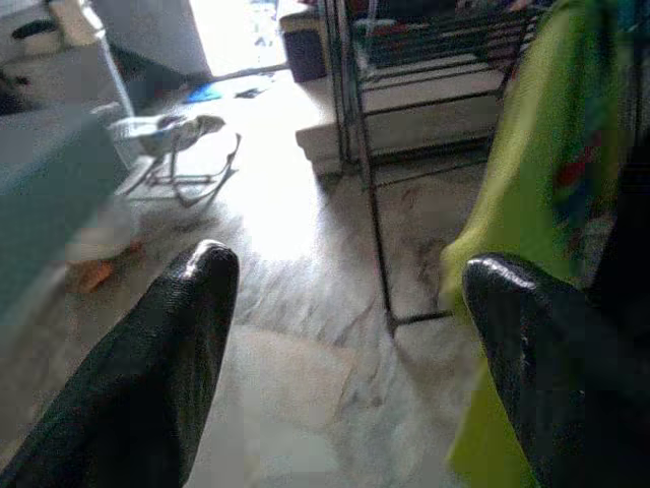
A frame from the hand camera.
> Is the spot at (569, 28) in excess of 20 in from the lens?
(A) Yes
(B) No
(B)
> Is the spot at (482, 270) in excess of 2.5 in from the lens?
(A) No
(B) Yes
(B)
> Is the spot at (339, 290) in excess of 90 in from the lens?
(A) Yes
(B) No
(B)
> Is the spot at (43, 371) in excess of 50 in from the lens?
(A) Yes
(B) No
(B)
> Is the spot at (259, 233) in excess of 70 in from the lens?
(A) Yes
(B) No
(B)
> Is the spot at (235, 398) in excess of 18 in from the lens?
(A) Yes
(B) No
(A)
